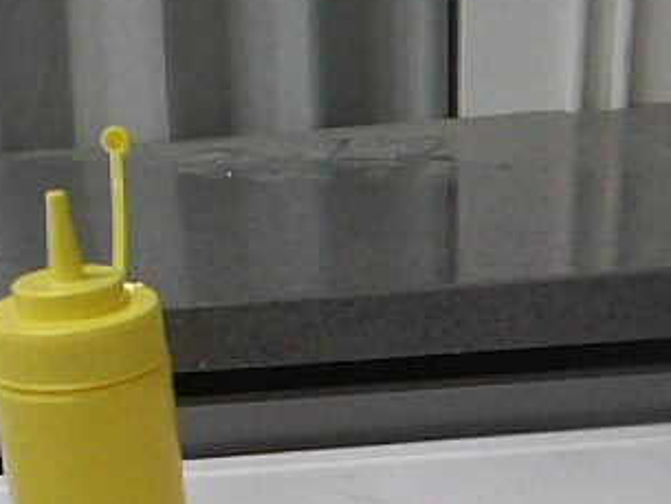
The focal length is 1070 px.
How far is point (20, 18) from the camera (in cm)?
116.5
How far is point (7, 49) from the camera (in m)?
1.162
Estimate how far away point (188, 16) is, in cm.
115.3
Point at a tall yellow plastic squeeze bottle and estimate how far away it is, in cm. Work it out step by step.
Pixel: (75, 337)
Edge pixels: (2, 454), (176, 427)
Size in pixels = sqrt((176 - 2)^2 + (454 - 427)^2) = 176 px
Real size: about 5.9 cm
Depth = focal length * real size / size in pixels = 1070 * 5.9 / 176 = 35.9 cm
